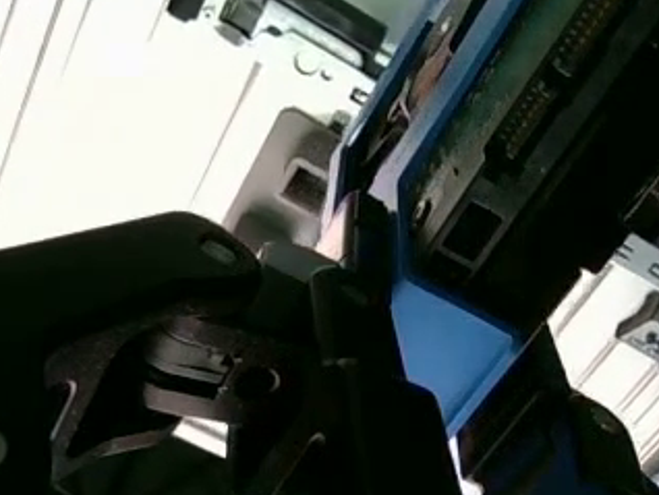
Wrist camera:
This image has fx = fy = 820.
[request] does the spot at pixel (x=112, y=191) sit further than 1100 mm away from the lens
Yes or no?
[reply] no
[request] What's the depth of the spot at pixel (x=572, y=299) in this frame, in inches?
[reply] approximately 21.8 in
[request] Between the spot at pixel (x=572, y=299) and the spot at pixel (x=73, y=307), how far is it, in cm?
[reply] approximately 50.3 cm
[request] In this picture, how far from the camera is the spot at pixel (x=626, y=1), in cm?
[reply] approximately 11.8 cm
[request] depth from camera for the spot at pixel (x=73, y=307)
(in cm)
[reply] approximately 8.9 cm
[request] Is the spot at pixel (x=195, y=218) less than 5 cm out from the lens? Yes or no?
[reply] no
